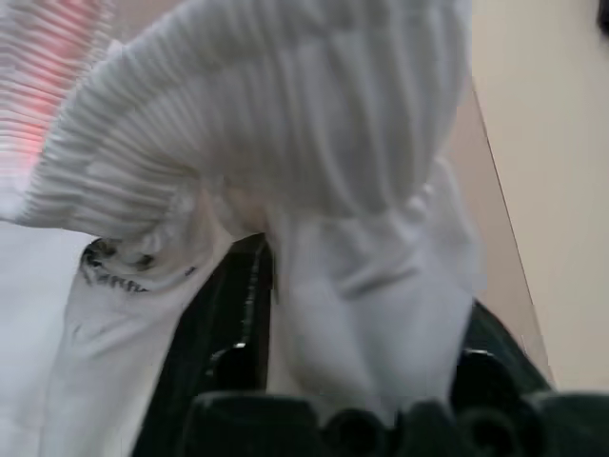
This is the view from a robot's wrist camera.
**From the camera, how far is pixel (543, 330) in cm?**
29.1 centimeters.

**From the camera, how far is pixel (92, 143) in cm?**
7.2 centimeters.

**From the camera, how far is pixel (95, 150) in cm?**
7.3 centimeters.

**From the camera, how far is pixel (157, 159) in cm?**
7.3 centimeters.

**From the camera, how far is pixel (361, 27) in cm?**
7.4 centimeters.

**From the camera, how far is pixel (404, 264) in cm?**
6.2 centimeters.

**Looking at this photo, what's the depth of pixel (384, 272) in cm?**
6.2 centimeters.

